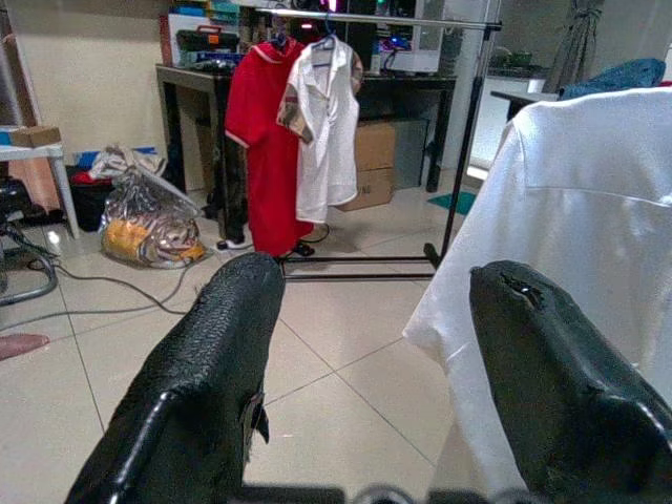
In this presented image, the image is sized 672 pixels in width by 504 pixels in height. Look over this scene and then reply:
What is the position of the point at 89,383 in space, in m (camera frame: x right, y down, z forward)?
(-0.619, 0.327, 1.053)

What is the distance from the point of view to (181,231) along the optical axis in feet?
5.250

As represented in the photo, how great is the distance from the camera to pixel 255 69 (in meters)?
1.214

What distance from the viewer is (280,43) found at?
125.0 cm

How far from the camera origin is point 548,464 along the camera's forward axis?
6.6cm

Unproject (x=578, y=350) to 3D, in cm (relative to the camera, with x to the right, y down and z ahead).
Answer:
(3.6, 1.5, 6.5)

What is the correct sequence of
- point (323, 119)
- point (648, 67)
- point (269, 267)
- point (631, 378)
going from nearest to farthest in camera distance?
1. point (631, 378)
2. point (269, 267)
3. point (648, 67)
4. point (323, 119)

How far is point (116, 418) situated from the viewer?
5.9 cm

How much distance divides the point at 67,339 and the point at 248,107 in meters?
0.829

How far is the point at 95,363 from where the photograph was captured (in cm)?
111.7

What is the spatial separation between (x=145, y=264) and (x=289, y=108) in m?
0.810

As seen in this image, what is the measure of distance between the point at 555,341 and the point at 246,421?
0.050m

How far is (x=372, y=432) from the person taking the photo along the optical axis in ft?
3.229

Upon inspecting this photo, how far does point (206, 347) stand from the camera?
64 millimetres

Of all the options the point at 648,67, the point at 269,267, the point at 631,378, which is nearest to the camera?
the point at 631,378

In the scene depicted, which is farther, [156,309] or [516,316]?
[156,309]

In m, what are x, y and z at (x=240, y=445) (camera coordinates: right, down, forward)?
(-0.015, 0.030, 0.066)

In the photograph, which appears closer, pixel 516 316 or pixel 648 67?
pixel 516 316

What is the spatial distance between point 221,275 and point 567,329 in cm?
6.3

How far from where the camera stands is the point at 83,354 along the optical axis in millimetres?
1144

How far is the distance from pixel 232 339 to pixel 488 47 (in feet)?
4.934

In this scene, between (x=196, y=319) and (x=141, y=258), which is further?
(x=141, y=258)

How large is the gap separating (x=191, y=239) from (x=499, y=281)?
1640 mm
